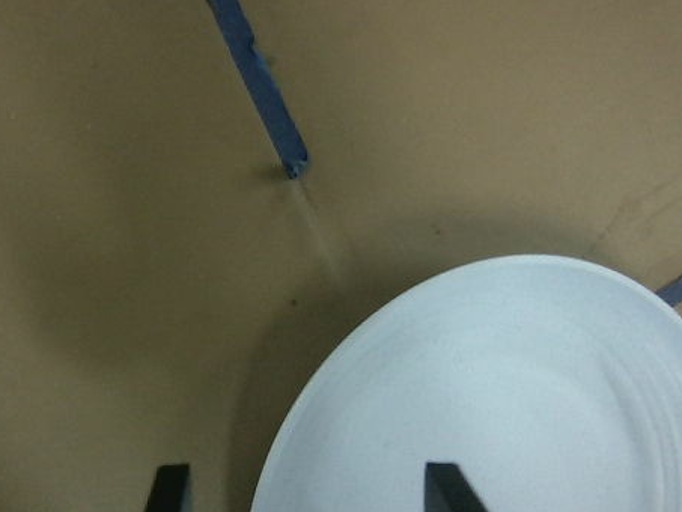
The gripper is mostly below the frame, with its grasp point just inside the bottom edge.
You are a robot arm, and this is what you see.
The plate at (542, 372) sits 15 centimeters from the gripper's fingertips.
